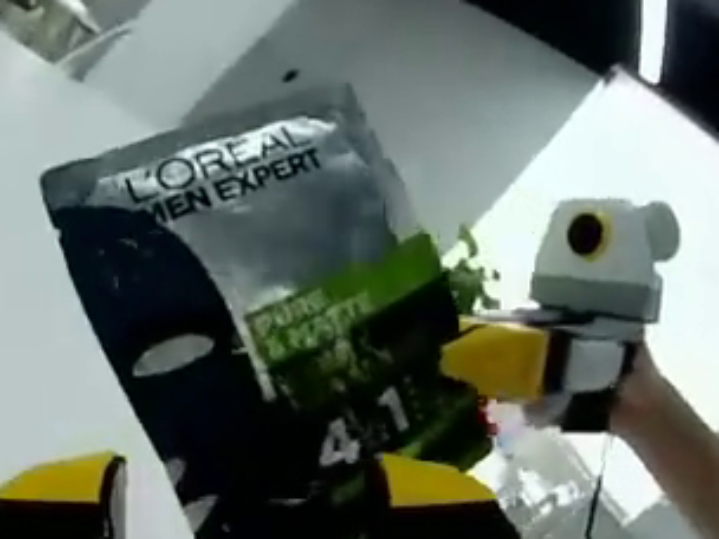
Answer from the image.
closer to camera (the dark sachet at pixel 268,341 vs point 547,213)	The dark sachet at pixel 268,341.
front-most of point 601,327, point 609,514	Point 601,327.
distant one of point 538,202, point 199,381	Point 538,202.
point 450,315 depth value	18 cm.
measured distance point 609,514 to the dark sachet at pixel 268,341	195 cm.
